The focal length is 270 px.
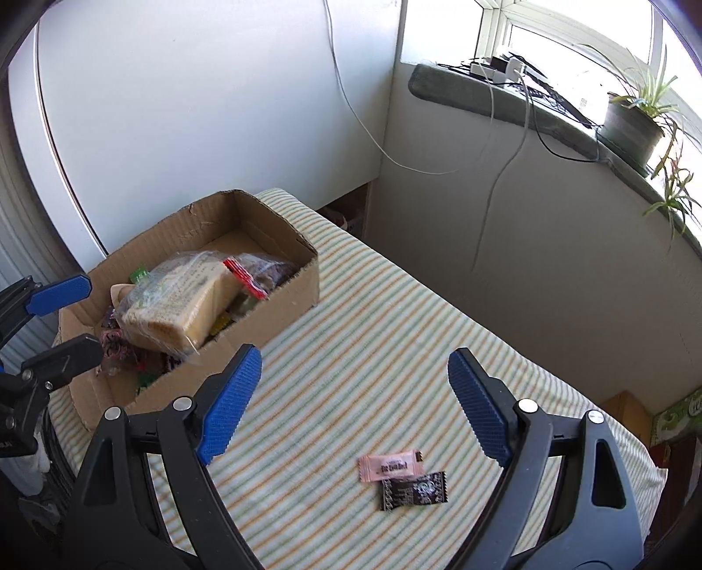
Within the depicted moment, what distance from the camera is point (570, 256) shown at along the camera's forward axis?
409 mm

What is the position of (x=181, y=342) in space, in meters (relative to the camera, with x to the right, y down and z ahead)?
(-0.113, 0.043, 0.150)

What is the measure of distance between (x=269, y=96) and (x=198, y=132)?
11.9cm

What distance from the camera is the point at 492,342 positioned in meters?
0.243

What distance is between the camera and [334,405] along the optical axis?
20.1cm

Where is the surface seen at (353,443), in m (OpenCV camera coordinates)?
(0.002, 0.129, 0.181)

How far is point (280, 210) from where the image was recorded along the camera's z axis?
0.352m

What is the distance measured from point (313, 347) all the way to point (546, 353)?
0.628 meters

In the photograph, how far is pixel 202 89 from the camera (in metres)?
0.239

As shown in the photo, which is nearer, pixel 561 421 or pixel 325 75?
pixel 561 421

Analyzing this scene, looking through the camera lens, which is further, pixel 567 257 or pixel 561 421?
pixel 567 257

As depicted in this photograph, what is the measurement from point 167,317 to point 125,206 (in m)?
0.218

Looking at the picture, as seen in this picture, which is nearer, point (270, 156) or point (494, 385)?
point (494, 385)

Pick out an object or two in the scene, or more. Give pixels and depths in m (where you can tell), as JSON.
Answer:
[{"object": "pink candy wrapper", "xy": [388, 466], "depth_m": 0.169}, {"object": "cable", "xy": [492, 187]}, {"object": "cardboard box", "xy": [281, 303], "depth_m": 0.207}, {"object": "striped table", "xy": [395, 333], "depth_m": 0.245}, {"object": "green box", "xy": [678, 417]}, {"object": "potted plant", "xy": [632, 123]}]

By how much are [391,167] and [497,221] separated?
28.4 cm

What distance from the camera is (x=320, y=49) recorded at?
0.317m

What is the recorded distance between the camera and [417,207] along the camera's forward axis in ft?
2.077

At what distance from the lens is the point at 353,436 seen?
185 millimetres
